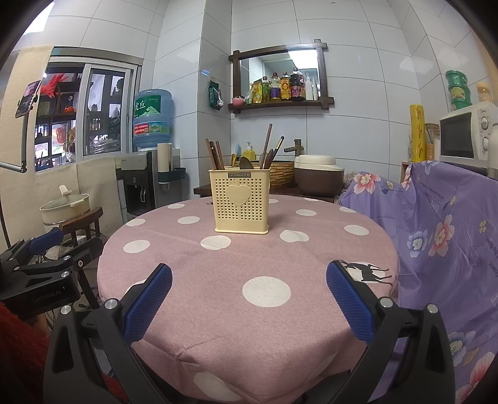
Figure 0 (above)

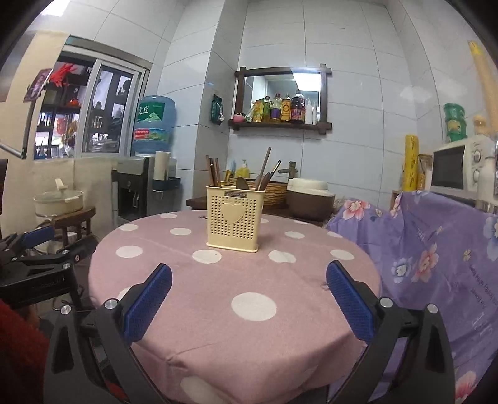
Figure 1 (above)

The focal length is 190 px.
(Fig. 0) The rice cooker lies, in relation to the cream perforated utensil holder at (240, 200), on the right side of it in the image.
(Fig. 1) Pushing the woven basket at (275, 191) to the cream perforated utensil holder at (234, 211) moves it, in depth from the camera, closer
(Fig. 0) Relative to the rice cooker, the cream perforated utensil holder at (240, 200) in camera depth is closer.
